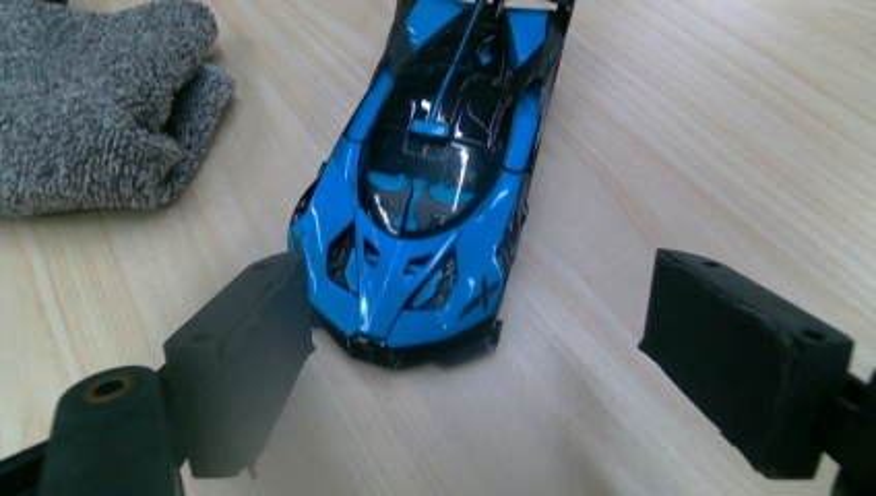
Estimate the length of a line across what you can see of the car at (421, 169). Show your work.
True span ≈ 6.3 cm
Endpoints: (333, 150), (525, 193)
Apparent span = √((525 - 333)² + (193 - 150)²) = 197 px
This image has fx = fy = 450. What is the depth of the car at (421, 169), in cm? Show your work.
Distance from the camera = focal length · true span / apparent span = 450 · 6.3 / 197 = 14.4 cm
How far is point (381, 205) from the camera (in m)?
0.13
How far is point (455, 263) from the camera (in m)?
0.13
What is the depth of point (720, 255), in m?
0.15
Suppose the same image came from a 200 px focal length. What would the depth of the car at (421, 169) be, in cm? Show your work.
Distance from the camera = focal length · true span / apparent span = 200 · 6.3 / 197 = 6.4 cm
